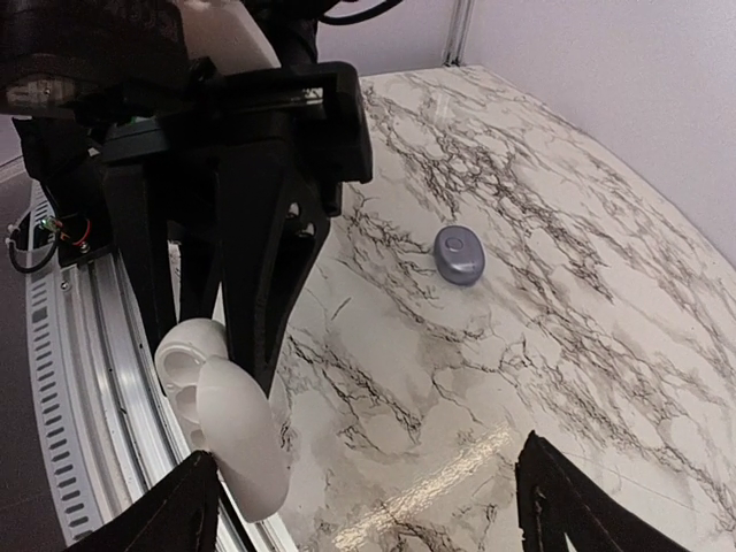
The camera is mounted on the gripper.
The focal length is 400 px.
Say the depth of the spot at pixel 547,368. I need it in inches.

12.5

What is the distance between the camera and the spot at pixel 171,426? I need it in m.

0.260

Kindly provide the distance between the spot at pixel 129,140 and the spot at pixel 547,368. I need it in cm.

34.3

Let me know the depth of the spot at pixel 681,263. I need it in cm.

42.7

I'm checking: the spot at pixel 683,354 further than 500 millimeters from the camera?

No

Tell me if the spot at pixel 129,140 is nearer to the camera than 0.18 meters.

Yes

